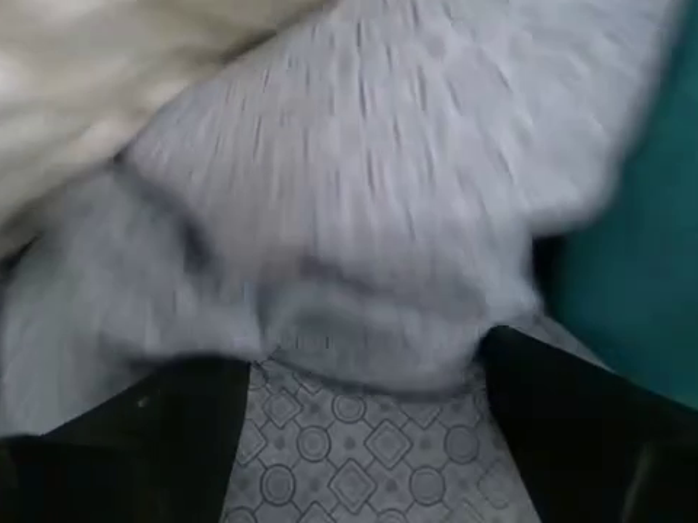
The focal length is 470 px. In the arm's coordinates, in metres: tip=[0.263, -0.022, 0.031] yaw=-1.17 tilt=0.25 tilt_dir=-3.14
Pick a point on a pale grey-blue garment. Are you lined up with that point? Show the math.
Pale grey-blue garment: pixel (365, 291)
Spot straight below the gripper: (375, 342)
Offset right in the picture ~ -0.003 m
Offset up in the picture ~ 0.021 m
Picture right, in the arm's axes = (cos(yaw), sin(yaw)) = (cos(-1.17), sin(-1.17)) = (0.390, -0.921)
Picture up, in the arm's axes = (-sin(yaw), cos(yaw)) = (0.921, 0.390)
Move = offset right * picture right + offset up * picture up = -0.003 * (0.390, -0.921) + 0.021 * (0.921, 0.390) = (0.018, 0.011) m
Goal = tip + move = (0.263, -0.022) + (0.018, 0.011) = (0.281, -0.011) m
Distance to move = sqrt(0.018**2 + 0.011**2) = 0.021 m
Lined up (within 0.02 m)? 0.021 >= 0.02, so no
